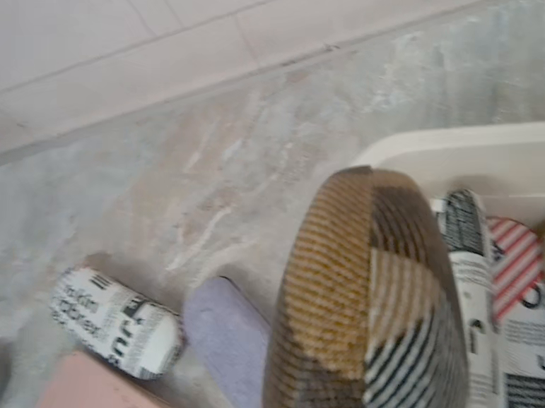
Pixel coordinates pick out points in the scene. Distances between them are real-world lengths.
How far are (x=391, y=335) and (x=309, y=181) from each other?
0.453 meters

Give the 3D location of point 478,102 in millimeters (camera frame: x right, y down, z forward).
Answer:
(220, -100, 474)

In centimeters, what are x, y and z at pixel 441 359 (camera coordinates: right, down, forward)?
(2.4, 2.1, 6.5)

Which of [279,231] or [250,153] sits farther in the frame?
[250,153]

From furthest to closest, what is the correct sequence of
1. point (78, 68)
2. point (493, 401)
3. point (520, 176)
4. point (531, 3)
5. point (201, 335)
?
point (78, 68) > point (531, 3) > point (201, 335) > point (520, 176) > point (493, 401)

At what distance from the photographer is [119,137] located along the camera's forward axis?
2.176 feet

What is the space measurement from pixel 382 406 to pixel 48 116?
683 millimetres

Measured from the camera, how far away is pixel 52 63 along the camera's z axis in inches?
23.48

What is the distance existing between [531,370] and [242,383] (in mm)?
242

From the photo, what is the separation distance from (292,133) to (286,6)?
13.5 cm

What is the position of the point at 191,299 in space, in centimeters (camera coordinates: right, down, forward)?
(-7.3, 8.5, 47.9)

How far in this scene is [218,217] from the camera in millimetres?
543

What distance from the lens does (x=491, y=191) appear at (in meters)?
0.290

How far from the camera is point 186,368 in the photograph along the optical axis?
1.579 ft

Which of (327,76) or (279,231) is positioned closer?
(279,231)

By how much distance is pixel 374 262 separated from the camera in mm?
69

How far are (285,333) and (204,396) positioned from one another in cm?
42.0

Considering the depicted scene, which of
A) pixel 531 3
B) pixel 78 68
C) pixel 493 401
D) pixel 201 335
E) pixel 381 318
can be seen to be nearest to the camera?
pixel 381 318

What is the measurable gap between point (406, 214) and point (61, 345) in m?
0.550

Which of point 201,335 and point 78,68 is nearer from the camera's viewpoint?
point 201,335

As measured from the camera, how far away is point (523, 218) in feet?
0.992

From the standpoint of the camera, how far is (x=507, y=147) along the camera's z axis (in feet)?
0.849

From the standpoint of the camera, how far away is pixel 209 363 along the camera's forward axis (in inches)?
17.48
